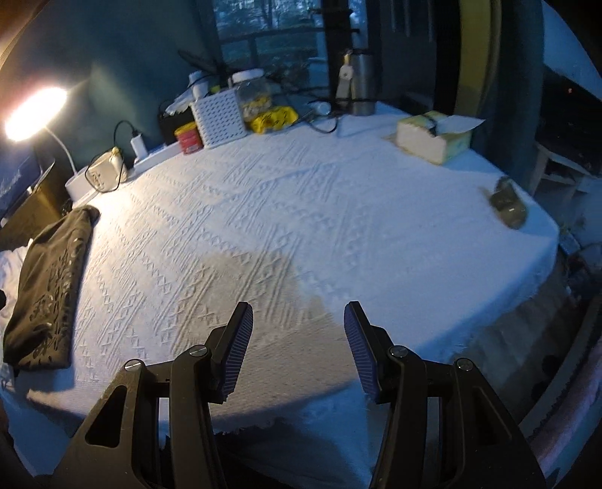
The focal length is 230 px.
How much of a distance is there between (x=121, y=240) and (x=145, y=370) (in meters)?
0.310

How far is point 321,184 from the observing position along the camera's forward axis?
0.277 metres

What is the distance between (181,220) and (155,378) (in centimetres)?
25.0

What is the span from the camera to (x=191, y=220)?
27.4cm

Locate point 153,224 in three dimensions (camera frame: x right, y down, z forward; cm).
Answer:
(-20.9, -3.1, 28.8)

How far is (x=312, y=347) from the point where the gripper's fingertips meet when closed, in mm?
44

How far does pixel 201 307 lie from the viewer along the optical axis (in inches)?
7.41

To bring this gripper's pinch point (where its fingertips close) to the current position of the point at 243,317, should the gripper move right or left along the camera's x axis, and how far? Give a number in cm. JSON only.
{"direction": "left", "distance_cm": 2.7}

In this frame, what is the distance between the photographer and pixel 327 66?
19.96 inches

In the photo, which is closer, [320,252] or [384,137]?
[320,252]

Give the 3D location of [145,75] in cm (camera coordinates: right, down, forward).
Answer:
(-34.4, -38.4, 32.9)

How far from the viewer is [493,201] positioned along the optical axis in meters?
0.205

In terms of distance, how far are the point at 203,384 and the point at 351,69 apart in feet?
1.709

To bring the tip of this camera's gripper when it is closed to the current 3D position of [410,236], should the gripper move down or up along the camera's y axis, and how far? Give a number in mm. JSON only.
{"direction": "up", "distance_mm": 46}

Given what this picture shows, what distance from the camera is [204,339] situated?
0.549ft

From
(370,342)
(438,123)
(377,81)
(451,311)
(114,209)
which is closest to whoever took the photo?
(370,342)

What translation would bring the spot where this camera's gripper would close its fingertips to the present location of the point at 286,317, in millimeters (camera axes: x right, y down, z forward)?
(-10, 19, 43)

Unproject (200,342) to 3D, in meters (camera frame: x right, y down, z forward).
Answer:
(-0.079, 0.078, 0.165)

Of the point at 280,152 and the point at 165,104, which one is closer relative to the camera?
the point at 280,152

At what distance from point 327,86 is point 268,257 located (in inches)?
23.42

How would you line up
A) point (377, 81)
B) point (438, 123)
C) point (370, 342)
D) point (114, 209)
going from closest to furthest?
point (370, 342) < point (438, 123) < point (114, 209) < point (377, 81)

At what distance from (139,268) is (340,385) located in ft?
0.832

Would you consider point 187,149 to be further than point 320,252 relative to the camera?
Yes

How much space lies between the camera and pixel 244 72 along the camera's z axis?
0.350m

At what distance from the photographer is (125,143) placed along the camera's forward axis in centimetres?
43.6

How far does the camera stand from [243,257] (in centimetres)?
22.0

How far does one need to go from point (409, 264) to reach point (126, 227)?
15.41 inches
